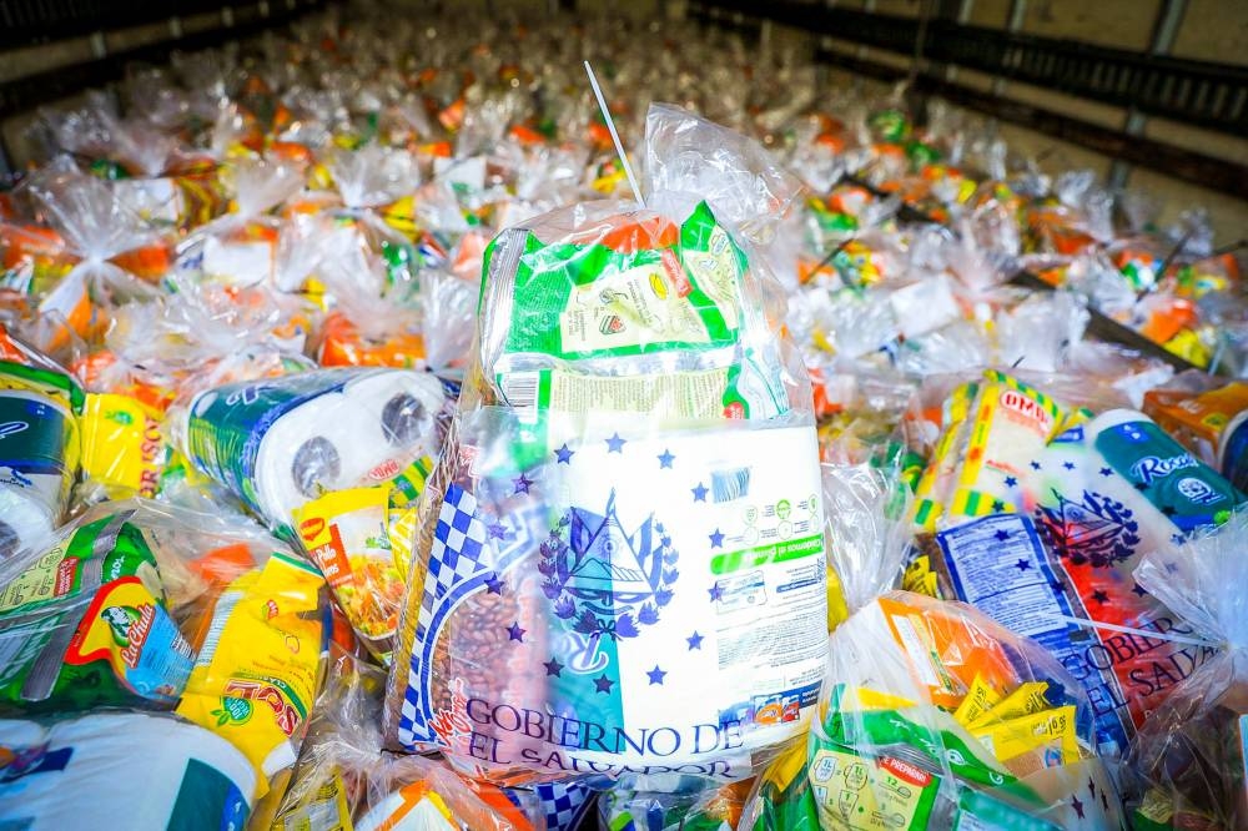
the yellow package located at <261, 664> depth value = 66.1 centimetres
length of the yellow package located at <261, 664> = 18.4 centimetres
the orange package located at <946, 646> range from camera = 68.3 centimetres
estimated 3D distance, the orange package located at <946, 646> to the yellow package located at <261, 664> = 52.1 centimetres
